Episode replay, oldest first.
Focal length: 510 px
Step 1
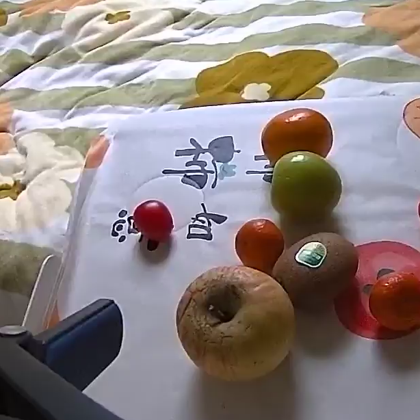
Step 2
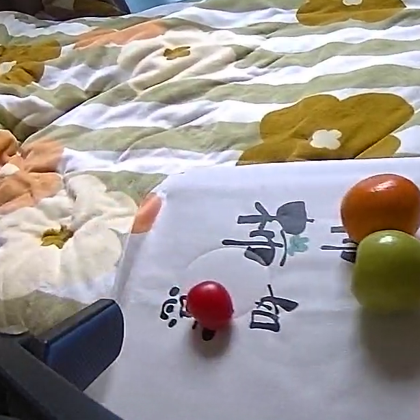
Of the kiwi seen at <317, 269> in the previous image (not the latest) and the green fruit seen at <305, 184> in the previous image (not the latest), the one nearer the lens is the kiwi.
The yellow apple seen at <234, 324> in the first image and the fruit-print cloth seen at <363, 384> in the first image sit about 10 cm from each other.
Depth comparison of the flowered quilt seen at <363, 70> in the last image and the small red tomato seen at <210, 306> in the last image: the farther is the flowered quilt.
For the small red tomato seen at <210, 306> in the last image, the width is 3 cm.
